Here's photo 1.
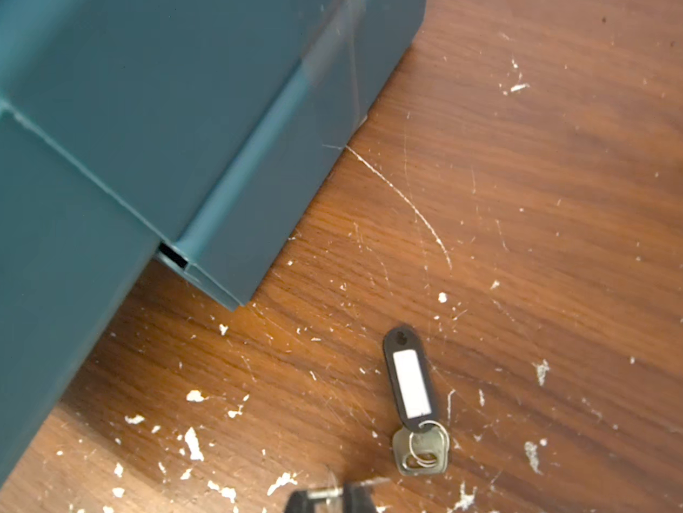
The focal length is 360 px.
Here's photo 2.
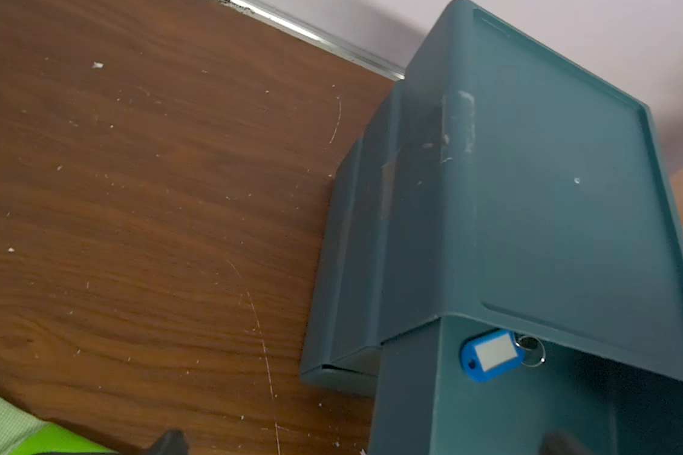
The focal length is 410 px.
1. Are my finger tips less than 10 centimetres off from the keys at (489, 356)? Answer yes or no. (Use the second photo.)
No
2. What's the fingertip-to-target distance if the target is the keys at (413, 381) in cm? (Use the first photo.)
10.5 centimetres
